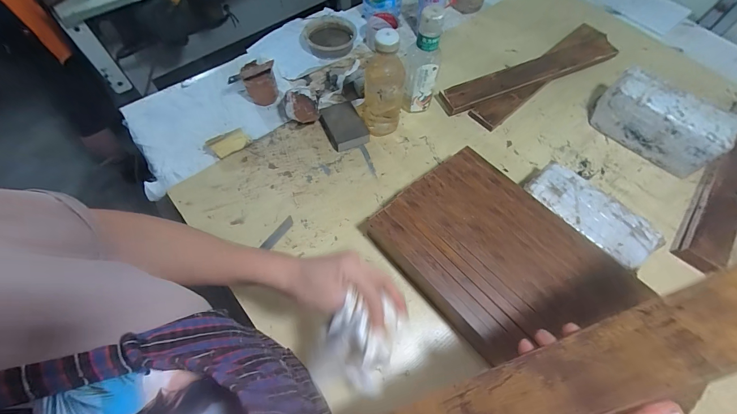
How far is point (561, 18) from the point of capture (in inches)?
31.69

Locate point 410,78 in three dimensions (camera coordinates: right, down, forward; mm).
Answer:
(81, -247, 627)

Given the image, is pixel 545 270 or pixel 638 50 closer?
pixel 545 270

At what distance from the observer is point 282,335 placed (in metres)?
0.49

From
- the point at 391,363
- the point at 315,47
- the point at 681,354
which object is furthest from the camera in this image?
the point at 315,47

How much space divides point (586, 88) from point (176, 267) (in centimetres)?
88.3

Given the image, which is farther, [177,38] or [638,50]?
[177,38]

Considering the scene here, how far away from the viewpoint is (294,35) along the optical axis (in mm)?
815

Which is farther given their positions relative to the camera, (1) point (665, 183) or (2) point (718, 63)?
(2) point (718, 63)

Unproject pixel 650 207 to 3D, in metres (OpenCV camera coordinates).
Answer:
(0.537, 0.002, 0.620)

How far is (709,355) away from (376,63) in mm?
522

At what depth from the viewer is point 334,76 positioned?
2.444 ft

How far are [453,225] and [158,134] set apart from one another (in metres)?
0.61

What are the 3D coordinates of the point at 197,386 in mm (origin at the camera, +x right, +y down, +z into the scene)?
(-125, 130, 237)

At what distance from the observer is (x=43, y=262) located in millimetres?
232

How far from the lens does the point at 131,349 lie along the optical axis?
196mm

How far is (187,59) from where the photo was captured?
1466 millimetres

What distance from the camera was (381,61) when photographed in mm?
539

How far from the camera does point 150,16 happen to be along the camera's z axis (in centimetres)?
91.4

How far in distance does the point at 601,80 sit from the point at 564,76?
9.9cm

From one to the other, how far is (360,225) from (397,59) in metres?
0.28

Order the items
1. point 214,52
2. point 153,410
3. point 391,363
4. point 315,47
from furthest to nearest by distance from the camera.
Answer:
point 214,52 > point 315,47 > point 391,363 > point 153,410

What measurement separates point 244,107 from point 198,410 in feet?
2.04
